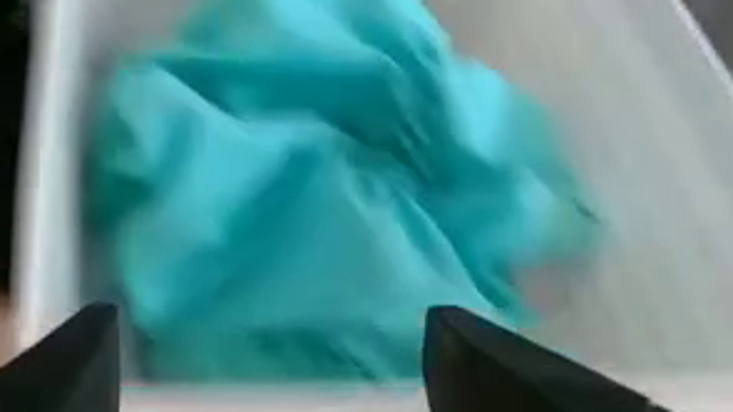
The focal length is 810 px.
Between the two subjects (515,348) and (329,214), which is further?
(329,214)

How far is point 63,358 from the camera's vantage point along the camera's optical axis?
0.08m

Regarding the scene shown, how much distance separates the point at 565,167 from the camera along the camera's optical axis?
0.48 meters

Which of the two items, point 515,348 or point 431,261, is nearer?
point 515,348

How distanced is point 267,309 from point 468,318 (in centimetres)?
26.7

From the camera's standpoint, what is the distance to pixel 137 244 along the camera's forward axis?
0.36m

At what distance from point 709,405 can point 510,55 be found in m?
0.31

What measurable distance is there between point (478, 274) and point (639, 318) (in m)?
0.09

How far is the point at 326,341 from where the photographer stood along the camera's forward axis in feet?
1.19

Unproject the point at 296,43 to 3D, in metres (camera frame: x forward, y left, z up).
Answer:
(0.401, 0.036, 0.081)

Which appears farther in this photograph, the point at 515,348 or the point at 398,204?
the point at 398,204

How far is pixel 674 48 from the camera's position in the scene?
434 mm

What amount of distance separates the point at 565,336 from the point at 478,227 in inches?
3.93

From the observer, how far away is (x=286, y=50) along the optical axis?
398 millimetres

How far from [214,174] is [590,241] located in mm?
211

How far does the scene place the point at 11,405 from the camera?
0.07 m

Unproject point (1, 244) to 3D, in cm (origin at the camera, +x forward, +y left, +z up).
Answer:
(45.2, 21.9, -2.3)

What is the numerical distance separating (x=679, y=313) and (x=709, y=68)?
11.6cm

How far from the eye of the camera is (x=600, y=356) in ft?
1.48

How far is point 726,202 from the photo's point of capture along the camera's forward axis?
39.6 centimetres

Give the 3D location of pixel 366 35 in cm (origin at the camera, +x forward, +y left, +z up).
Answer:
(43.6, 0.2, 9.1)
